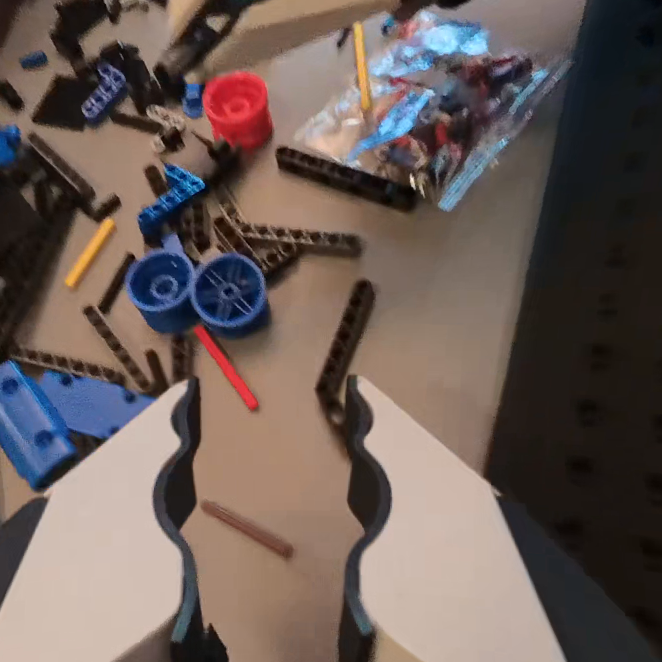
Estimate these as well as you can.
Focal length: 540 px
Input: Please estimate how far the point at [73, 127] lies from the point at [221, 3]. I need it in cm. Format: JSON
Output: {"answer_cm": 17}
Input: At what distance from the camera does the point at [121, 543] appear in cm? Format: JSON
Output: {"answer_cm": 7}
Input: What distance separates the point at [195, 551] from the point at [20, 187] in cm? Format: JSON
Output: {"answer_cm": 21}
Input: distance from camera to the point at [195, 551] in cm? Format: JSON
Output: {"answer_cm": 19}
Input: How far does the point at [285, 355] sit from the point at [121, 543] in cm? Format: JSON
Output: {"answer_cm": 16}
